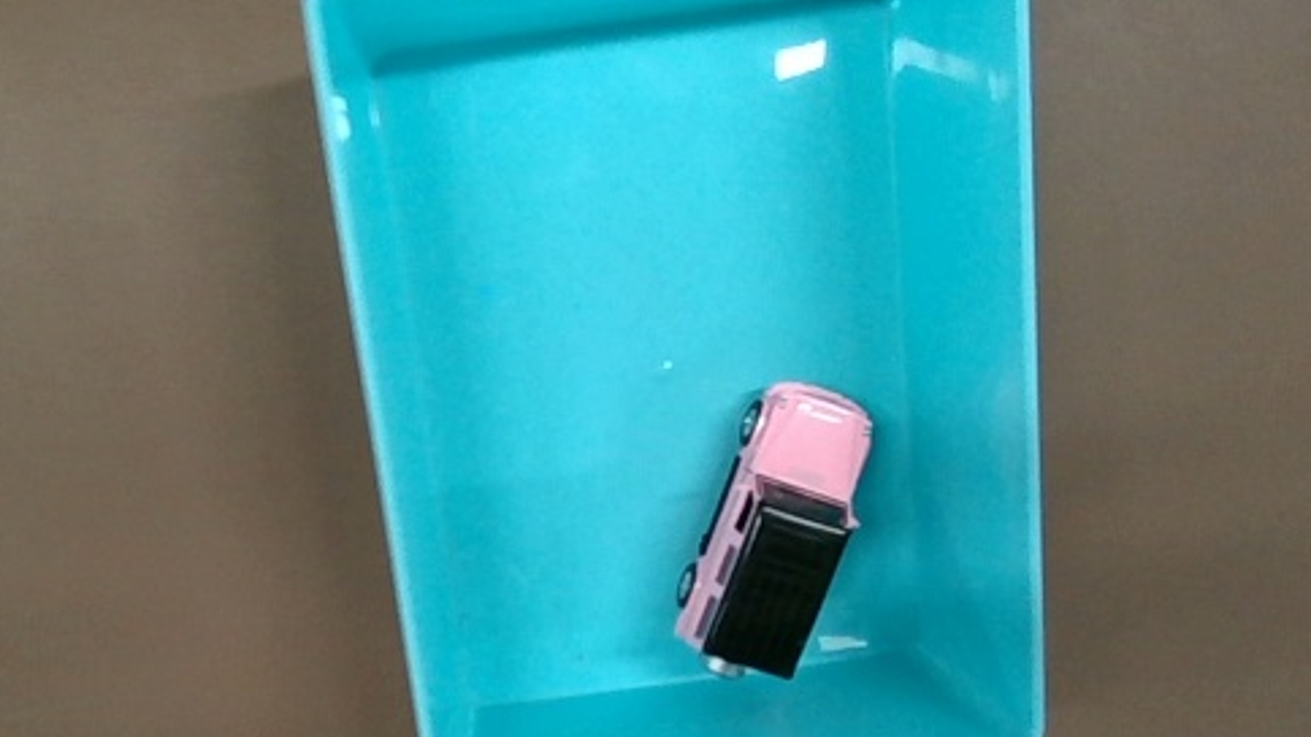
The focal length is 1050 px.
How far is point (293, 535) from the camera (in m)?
0.486
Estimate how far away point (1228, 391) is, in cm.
47.9
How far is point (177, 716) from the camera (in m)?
0.503
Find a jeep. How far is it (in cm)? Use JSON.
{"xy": [776, 532], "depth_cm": 43.7}
